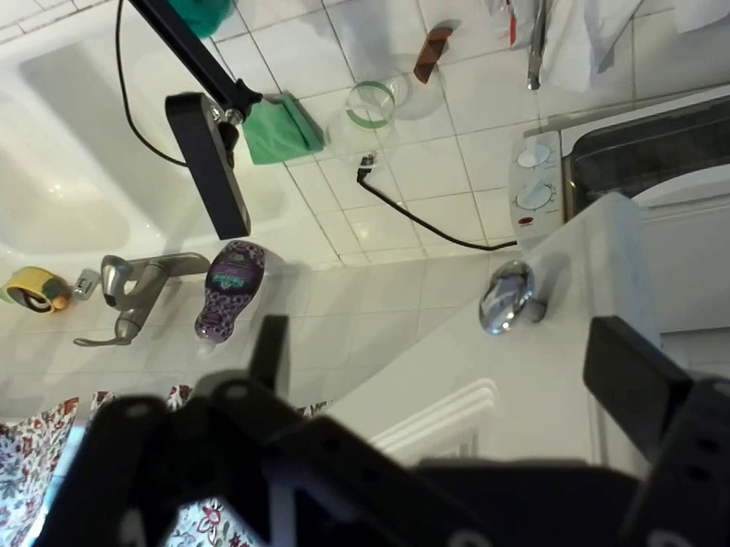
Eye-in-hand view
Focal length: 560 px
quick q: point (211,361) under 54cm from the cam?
No
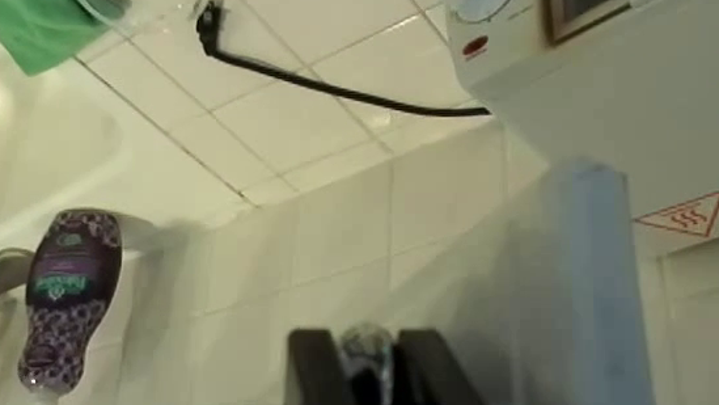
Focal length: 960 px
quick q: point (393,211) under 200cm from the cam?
Yes
